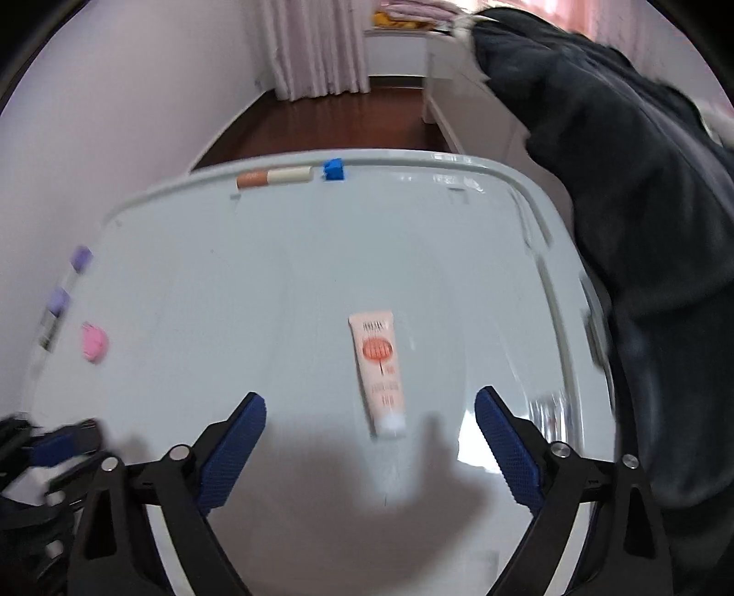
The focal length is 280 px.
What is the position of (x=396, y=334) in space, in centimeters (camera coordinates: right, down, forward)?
(1.7, 1.0, 17.8)

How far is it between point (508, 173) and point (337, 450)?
1.007 ft

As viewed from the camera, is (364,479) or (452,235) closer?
(364,479)

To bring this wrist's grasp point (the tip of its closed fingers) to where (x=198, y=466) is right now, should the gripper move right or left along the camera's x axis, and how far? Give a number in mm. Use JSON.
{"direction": "left", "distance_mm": 52}

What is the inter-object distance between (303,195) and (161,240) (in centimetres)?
17.3

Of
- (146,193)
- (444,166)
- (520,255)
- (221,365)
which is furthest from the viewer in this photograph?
(146,193)

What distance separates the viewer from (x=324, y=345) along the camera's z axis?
0.177m

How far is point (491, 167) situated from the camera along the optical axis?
256mm

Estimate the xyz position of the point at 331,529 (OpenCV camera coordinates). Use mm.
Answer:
(-21, 116, 122)

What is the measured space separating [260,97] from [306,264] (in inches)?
72.26

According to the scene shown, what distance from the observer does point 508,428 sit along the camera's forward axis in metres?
0.082

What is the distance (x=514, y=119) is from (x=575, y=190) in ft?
0.730

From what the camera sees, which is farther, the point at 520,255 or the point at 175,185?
the point at 175,185

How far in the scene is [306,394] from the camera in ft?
0.534

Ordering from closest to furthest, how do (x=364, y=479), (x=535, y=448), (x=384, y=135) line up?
(x=535, y=448) < (x=364, y=479) < (x=384, y=135)

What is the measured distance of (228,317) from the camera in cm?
19.1

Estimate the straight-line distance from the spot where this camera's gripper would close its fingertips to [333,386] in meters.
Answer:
0.042

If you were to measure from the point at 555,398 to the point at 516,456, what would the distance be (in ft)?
0.341

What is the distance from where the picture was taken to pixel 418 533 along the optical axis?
11.8 cm

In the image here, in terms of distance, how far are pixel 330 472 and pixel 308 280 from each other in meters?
0.131

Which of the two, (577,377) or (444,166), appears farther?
(444,166)

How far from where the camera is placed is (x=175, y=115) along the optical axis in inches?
25.63

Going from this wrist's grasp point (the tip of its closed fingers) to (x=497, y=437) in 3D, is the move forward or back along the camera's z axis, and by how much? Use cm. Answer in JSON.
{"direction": "back", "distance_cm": 3.9}

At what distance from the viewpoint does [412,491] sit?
131 millimetres

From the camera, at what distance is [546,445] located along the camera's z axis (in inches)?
2.76

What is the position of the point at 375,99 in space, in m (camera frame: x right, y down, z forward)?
(0.035, -1.303, 1.305)

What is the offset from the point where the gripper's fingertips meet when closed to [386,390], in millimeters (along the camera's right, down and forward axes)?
(8, 3, 21)
